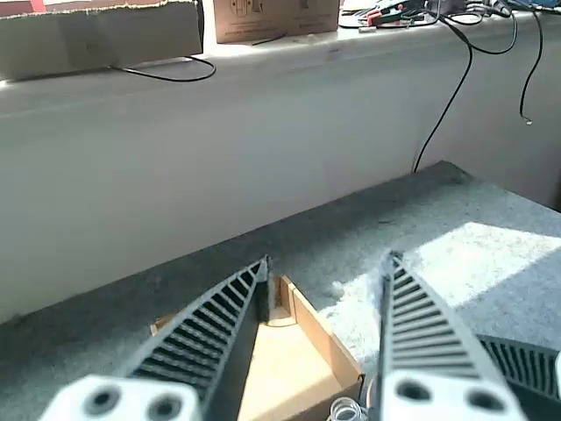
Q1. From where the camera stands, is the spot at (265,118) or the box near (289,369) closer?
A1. the box near (289,369)

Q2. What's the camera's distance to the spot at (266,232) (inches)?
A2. 23.9 in

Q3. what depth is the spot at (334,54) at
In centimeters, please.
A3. 54.4 cm

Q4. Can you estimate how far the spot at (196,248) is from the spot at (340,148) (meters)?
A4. 0.279 m

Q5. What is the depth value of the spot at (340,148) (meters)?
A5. 0.645 m

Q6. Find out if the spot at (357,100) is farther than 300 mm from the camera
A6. yes

